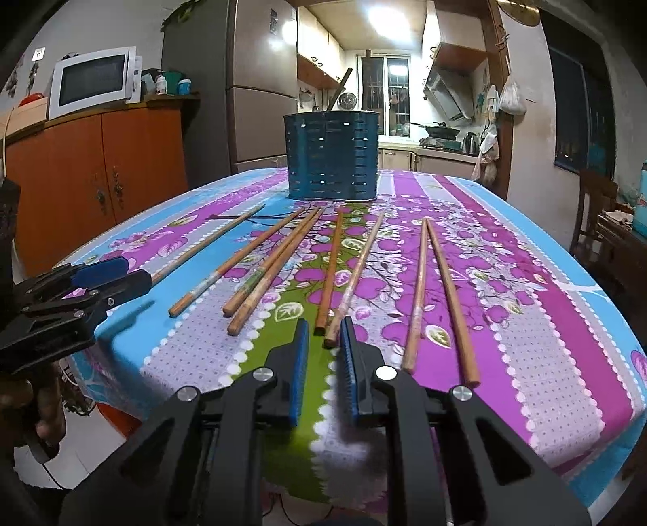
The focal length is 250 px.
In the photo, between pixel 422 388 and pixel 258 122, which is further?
pixel 258 122

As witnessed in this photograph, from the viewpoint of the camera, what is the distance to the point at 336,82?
2.533m

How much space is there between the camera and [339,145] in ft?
1.086

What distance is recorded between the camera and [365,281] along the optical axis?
0.585 feet

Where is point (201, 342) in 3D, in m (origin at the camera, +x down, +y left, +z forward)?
(0.043, 0.071, 0.127)

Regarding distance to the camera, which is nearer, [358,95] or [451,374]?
[451,374]

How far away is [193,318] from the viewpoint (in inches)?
5.69

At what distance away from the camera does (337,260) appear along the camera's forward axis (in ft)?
0.674

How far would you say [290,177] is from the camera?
38.6cm

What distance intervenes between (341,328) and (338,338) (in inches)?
0.61

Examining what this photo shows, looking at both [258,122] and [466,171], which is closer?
[258,122]

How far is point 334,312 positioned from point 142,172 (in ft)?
3.332

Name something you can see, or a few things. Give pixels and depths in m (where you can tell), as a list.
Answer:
- bench (566, 324)
- dark blue perforated metal holder (332, 156): 0.342 m

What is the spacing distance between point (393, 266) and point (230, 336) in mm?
133

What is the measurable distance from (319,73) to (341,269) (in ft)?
9.399

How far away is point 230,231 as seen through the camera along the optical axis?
27.9 centimetres

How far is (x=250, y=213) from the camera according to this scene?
333 millimetres

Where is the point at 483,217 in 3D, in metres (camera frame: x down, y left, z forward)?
(-0.076, -0.242, 0.317)
